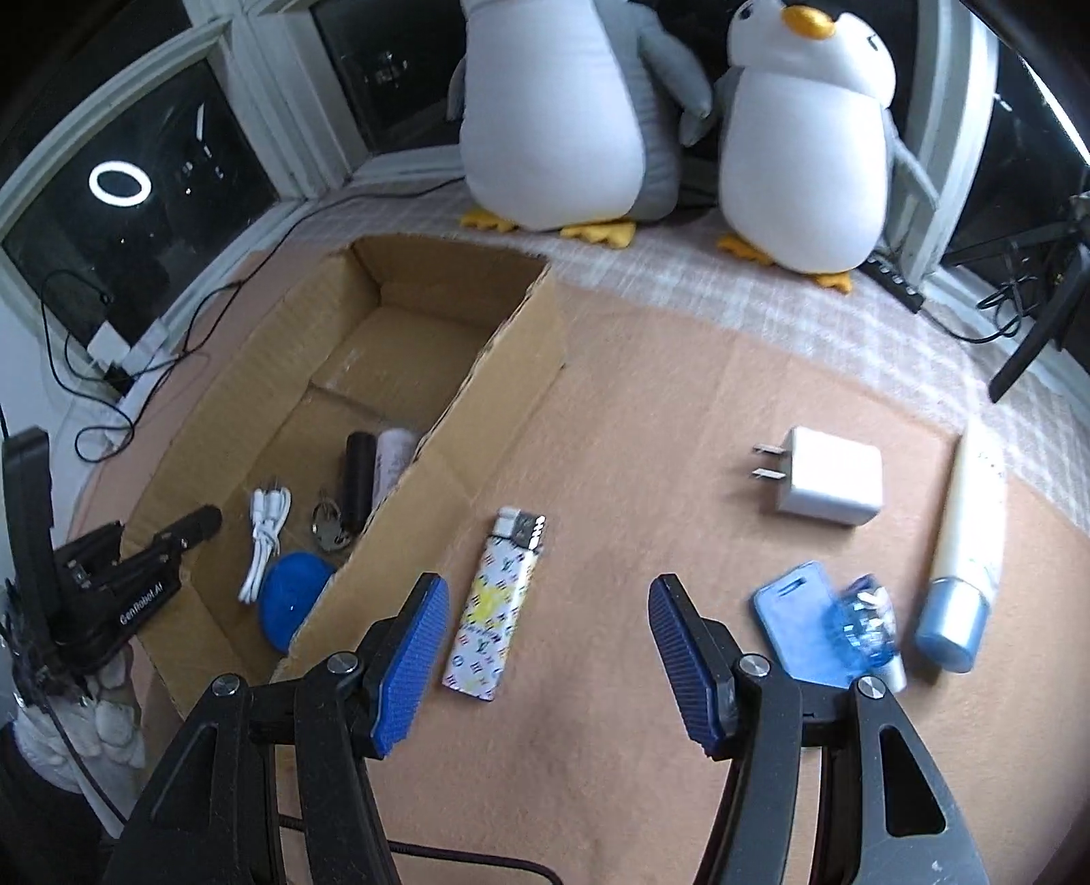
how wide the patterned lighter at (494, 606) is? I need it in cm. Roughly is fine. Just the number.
2

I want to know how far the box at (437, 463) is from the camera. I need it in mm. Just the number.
147

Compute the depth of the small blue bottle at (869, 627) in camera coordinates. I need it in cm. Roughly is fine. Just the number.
13

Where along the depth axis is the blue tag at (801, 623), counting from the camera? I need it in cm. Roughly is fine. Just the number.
14

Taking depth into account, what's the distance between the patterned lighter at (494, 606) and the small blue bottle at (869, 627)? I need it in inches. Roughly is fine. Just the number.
6

